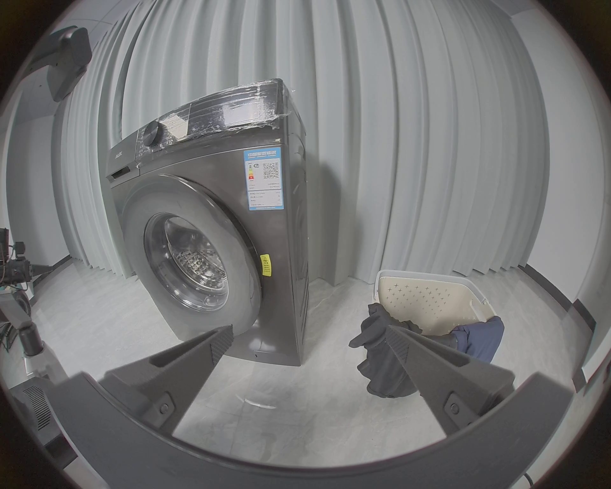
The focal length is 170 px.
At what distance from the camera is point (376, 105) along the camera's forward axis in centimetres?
60.9

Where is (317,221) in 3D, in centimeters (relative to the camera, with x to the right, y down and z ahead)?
(6.3, -12.9, 90.6)

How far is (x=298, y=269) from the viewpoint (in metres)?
0.443

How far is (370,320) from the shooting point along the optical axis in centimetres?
37.9

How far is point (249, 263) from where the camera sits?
0.297m

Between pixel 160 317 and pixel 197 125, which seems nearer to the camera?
pixel 197 125

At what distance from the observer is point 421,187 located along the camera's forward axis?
2.407 ft

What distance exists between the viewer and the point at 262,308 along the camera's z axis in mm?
405

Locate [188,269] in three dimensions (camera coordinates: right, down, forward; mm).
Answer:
(-398, 84, 487)

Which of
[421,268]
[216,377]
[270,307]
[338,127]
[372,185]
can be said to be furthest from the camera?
[421,268]

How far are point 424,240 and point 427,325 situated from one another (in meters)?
0.532

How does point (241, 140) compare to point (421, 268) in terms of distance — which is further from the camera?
point (421, 268)

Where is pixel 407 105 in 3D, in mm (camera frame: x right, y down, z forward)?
(505, -692, 592)

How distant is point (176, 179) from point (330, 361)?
0.745 m

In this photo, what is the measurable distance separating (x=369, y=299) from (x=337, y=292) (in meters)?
0.187

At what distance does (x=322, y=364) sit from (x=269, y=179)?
0.659 meters

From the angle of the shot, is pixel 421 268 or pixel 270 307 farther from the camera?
pixel 421 268

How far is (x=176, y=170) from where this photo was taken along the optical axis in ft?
0.890

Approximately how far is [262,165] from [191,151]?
15.1 centimetres

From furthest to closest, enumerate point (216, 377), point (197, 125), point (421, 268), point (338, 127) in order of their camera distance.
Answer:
point (421, 268)
point (338, 127)
point (216, 377)
point (197, 125)

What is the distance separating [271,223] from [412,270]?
3.422ft

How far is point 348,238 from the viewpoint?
0.904 m

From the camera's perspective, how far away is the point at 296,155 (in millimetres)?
362
